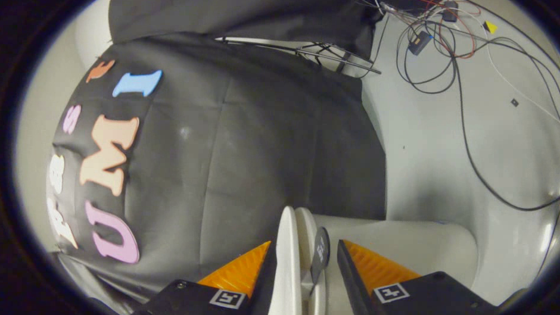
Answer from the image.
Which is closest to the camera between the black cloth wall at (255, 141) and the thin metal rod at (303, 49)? I'd say the black cloth wall.
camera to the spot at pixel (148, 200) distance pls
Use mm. 550 millimeters from the camera.
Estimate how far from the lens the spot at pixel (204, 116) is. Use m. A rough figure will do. It's roughly 0.61 meters from the lens.
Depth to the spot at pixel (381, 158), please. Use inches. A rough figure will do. Roughly 25 inches from the viewpoint.
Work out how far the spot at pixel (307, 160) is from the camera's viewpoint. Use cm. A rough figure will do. It's 60 centimeters away.
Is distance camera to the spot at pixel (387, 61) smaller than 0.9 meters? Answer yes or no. yes
